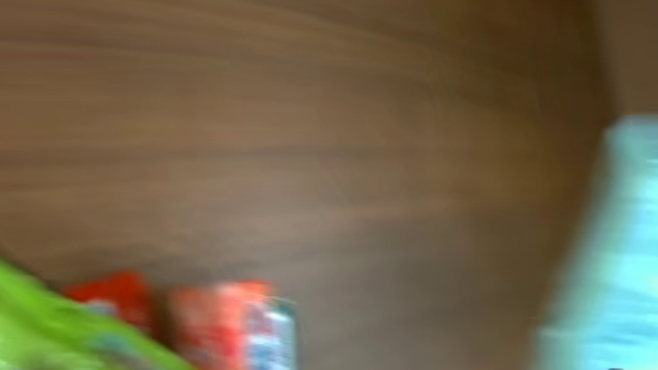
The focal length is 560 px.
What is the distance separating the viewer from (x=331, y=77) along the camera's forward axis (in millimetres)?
439

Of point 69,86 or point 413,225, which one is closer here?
point 69,86

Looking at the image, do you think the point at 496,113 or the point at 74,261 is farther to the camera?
the point at 496,113

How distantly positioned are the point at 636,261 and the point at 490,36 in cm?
54.1

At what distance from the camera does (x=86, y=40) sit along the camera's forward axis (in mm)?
287

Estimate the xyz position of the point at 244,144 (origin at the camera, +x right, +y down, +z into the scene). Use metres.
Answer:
(-0.054, -0.025, 0.357)

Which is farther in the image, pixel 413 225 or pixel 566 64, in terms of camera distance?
pixel 566 64

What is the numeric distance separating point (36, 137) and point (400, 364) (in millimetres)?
316

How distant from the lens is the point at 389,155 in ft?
1.583

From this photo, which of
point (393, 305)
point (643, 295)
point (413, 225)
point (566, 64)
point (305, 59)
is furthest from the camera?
point (566, 64)

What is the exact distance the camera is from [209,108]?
341 mm

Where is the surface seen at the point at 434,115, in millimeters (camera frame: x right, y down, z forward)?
(104, -68, 557)

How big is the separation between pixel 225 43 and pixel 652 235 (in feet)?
0.866

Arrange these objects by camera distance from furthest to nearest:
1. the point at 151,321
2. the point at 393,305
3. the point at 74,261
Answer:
1. the point at 393,305
2. the point at 151,321
3. the point at 74,261

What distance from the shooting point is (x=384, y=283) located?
1.468 feet

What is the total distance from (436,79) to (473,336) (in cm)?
26.0

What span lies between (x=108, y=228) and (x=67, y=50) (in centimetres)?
9.2

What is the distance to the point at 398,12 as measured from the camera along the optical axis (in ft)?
1.759

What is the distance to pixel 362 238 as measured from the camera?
0.433 metres

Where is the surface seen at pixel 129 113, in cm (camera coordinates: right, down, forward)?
(-10.7, -3.8, 29.8)

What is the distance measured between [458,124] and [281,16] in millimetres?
260

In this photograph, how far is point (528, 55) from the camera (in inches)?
31.18

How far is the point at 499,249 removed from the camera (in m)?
0.623
